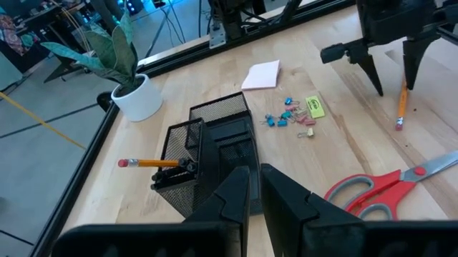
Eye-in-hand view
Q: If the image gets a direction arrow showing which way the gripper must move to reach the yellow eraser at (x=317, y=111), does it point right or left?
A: right
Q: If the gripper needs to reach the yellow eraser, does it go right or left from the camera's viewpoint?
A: right
